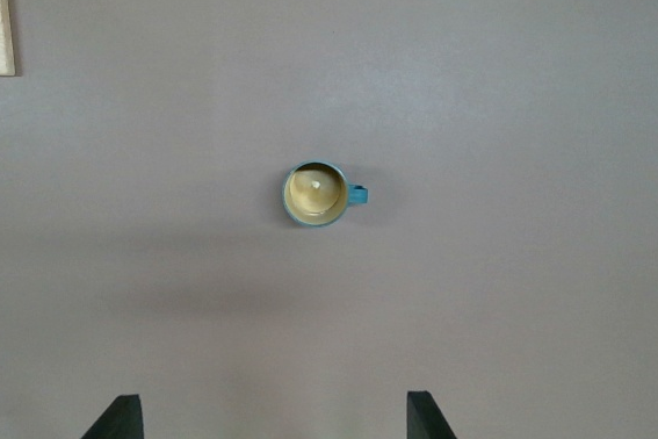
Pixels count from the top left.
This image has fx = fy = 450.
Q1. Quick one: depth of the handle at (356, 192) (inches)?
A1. 24.2 inches.

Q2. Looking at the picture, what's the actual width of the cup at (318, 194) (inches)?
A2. That'd be about 3.6 inches.

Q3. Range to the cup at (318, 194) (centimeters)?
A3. It's about 63.8 centimeters away.

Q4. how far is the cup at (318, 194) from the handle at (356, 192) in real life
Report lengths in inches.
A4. Roughly 2.2 inches.

